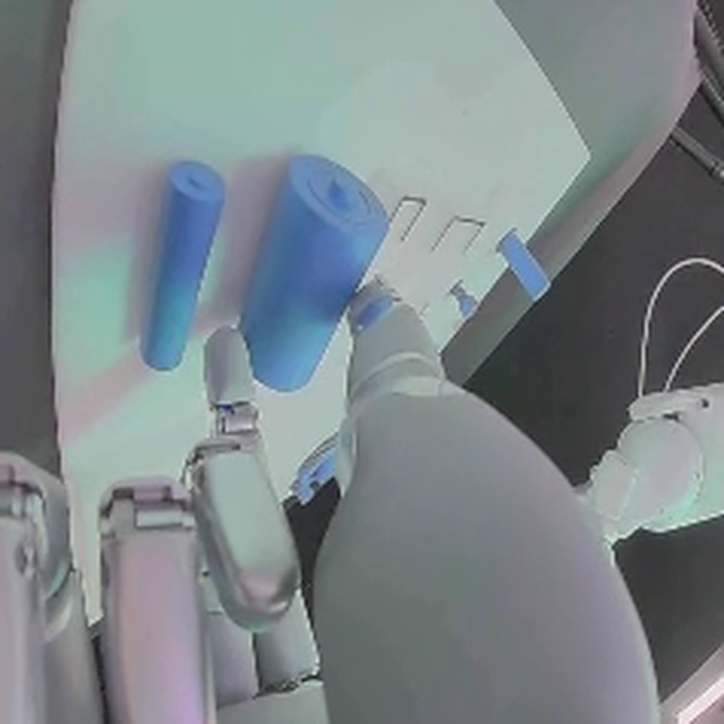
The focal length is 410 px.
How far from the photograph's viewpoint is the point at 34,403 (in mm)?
103

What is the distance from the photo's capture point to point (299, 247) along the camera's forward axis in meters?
0.110

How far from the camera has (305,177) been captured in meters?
0.110

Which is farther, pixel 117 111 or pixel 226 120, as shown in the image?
pixel 226 120

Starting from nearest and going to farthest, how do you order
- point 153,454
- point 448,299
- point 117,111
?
point 117,111, point 153,454, point 448,299

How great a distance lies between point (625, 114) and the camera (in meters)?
0.306

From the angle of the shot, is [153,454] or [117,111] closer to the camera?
[117,111]

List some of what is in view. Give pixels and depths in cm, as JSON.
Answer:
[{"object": "larger blue cylinder", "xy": [314, 272], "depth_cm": 11.4}, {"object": "slimmer blue cylinder", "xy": [184, 263], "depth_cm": 9.4}]

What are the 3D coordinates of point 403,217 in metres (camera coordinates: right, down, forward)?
(0.016, -0.045, 0.157)

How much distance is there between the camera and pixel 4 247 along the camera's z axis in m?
0.070

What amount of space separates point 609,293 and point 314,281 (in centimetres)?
71.3

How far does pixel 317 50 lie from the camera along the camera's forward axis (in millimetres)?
94

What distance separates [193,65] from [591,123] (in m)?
0.294

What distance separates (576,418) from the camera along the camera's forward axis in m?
0.724

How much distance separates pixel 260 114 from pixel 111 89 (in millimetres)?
39

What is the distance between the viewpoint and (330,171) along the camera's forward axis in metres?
0.116

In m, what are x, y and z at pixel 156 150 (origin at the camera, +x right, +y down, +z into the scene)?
(-0.045, -0.040, 0.083)

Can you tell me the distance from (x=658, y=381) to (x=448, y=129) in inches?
27.09
